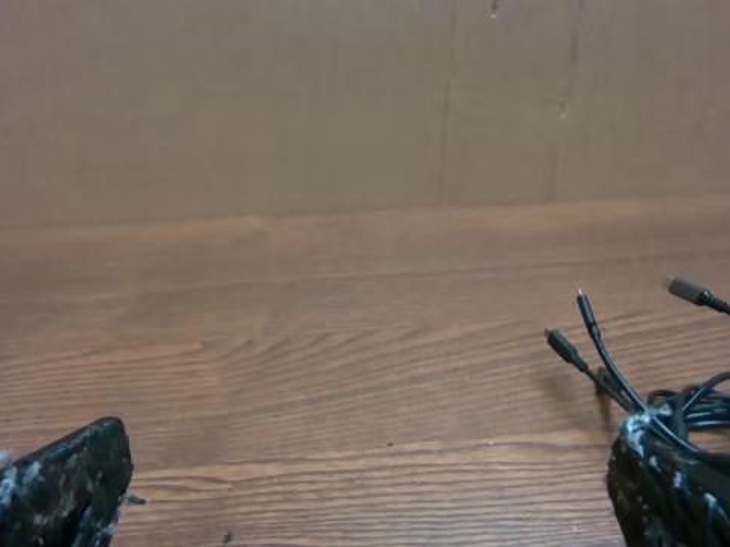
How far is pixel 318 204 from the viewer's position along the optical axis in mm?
607

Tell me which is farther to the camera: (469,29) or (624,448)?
(469,29)

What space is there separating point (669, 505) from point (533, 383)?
0.923 ft

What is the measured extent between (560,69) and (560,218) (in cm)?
17.1

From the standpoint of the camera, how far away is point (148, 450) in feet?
0.995

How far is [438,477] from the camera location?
0.281m

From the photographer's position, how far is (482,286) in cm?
45.7

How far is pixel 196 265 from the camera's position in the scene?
506 mm

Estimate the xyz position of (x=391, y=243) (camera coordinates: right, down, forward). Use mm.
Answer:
(29, -32, 537)

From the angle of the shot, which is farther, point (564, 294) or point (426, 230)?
point (426, 230)

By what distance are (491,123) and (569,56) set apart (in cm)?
11.2

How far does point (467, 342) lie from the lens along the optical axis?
0.386 m

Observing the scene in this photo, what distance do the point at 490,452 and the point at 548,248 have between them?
0.288 meters

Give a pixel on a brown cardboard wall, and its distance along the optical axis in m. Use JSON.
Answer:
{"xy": [345, 91], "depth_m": 0.548}

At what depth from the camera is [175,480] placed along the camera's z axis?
0.284 m

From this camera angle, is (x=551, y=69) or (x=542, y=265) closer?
(x=542, y=265)

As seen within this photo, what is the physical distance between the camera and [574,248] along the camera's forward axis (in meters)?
0.520

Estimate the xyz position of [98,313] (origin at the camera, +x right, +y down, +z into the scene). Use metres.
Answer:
(-0.232, 0.035, 0.433)
